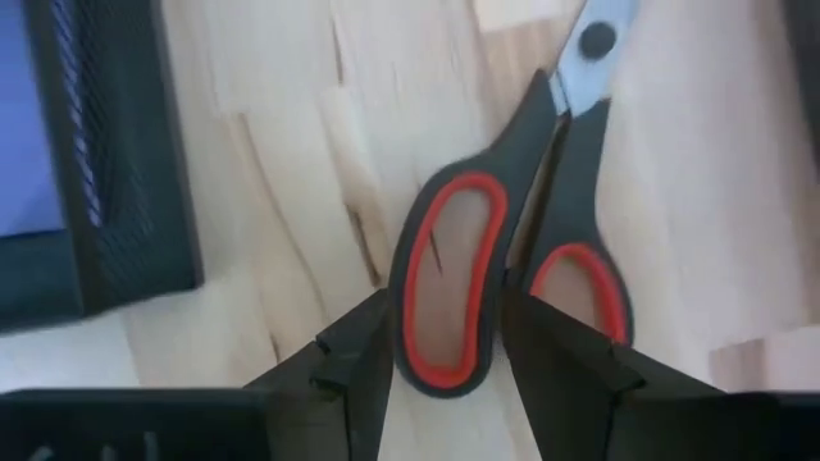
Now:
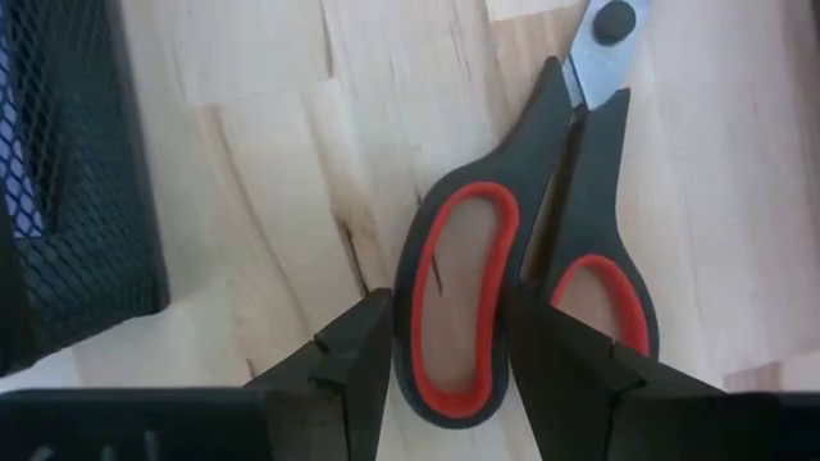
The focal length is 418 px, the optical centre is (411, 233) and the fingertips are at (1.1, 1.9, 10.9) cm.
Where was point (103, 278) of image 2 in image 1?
[151, 264]
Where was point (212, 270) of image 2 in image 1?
[240, 253]
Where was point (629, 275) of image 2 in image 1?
[606, 263]
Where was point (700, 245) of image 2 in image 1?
[675, 236]
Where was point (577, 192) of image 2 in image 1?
[559, 184]
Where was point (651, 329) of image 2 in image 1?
[628, 313]
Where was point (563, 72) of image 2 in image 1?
[550, 83]
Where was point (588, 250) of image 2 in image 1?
[569, 239]
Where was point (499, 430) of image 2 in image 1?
[494, 397]
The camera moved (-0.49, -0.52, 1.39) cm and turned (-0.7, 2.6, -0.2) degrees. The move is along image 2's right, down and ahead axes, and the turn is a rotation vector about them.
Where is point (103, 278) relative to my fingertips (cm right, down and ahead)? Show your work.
Same point in image 1: (151, 264)
Lens distortion: small
With the camera's turn undone = (151, 264) rotated by (0.7, -2.6, 0.2) degrees = (124, 259)
Disparity in x = 124 - 103 = 21 px
Pixels from centre = 124 - 411 = -287 px
Depth = (focal length × move right - pixels from centre × move ahead) / disparity = (418 × (-0.49) - (-287) × 1.39) / 21 = (-204.82 - (-398.93)) / 21 = 194.11 / 21 = 9.2 cm
Right of the camera = (x - centre x) × depth / focal length = (103 - 411) × 9.2 / 418 = -6.8 cm
Down from the camera = (y - centre y) × depth / focal length = (278 - 233) × 9.2 / 418 = 1.0 cm
From the fingertips = (right, down, depth) - fingertips = (-6.8, 1.0, 9.2) - (1.1, 1.9, 10.9) = (-7.9, -0.9, -1.7) cm
If I closed now, would that point be between the fingertips? no
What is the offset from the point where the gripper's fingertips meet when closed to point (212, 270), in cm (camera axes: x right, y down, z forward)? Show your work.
Same point in image 1: (240, 253)
Lens distortion: small
With the camera's turn undone = (240, 253) rotated by (0.7, -2.6, 0.2) degrees = (217, 248)
Disparity in y = 248 - 270 = -22 px
Pixels from centre = 248 - 233 = 15 px
Depth = (focal length × move down - pixels from centre × move ahead) / disparity = (418 × (-0.52) - 15 × 1.39) / (-22) = (-217.36 - 20.85) / (-22) = -238.21 / (-22) = 10.8 cm
Right of the camera = (x - centre x) × depth / focal length = (212 - 411) × 10.8 / 418 = -5.1 cm
Down from the camera = (y - centre y) × depth / focal length = (270 - 233) × 10.8 / 418 = 1.0 cm
From the fingertips = (right, down, depth) - fingertips = (-5.1, 1.0, 10.8) - (1.1, 1.9, 10.9) = (-6.2, -0.9, -0.1) cm
If I closed now, would that point be between the fingertips? no
